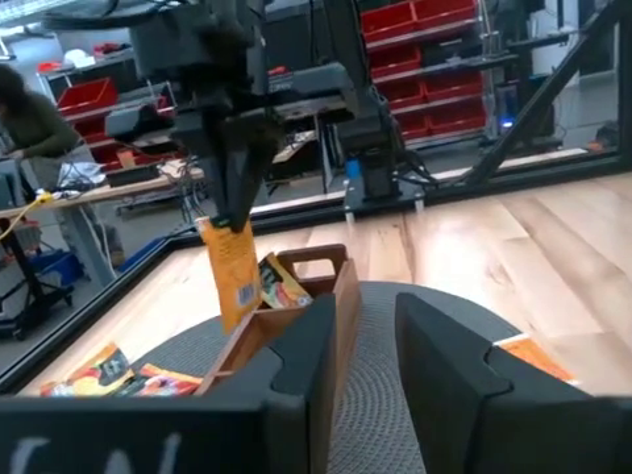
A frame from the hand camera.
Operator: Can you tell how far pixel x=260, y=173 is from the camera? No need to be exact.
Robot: It's 12 in away.
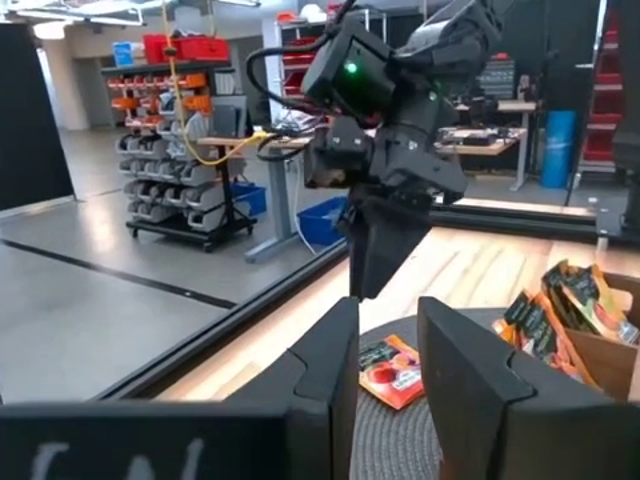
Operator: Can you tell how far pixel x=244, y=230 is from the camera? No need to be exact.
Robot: It's 132 in away.
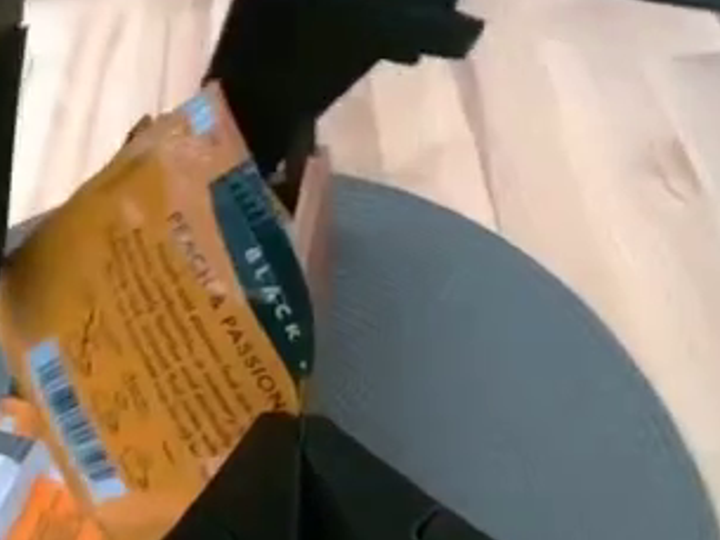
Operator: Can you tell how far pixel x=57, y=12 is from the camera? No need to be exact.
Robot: It's 19 in away.
